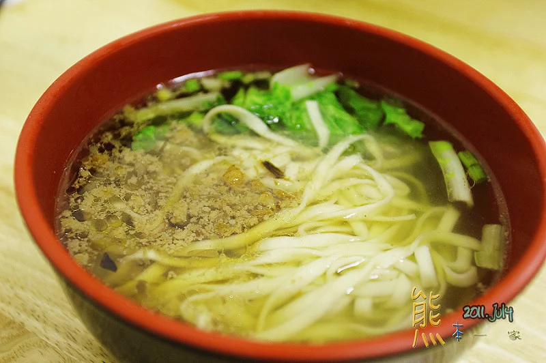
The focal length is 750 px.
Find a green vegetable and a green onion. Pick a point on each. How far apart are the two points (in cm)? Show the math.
Green vegetable: at (175, 106), depth ≈ 26.0 cm
Green onion: at (452, 172), depth ≈ 23.9 cm
Gap across the image ≈ 9.5 cm
Depth gap = 26.0 - 23.9 = 2.1 cm
Straight-line distance = sqrt(gap across the image^2 + depth gap^2) = sqrt(9.5^2 + 2.1^2) = 9.7 cm
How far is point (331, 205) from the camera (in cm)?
23.1
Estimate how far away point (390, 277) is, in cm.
21.2
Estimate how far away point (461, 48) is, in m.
0.327
